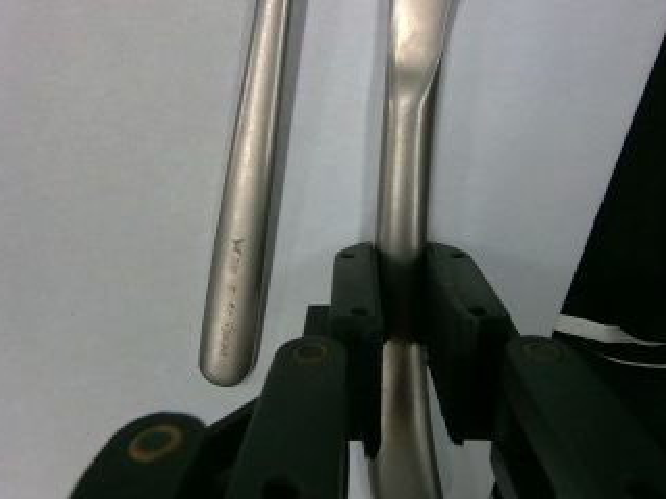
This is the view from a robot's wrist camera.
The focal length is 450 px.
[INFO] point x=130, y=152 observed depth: 11 centimeters
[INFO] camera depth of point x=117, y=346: 12 centimeters
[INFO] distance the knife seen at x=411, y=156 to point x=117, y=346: 9 centimeters
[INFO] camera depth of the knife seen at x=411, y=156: 10 centimeters
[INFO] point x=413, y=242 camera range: 10 centimeters
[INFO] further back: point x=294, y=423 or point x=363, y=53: point x=363, y=53
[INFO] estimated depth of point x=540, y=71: 10 centimeters
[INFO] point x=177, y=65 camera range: 10 centimeters
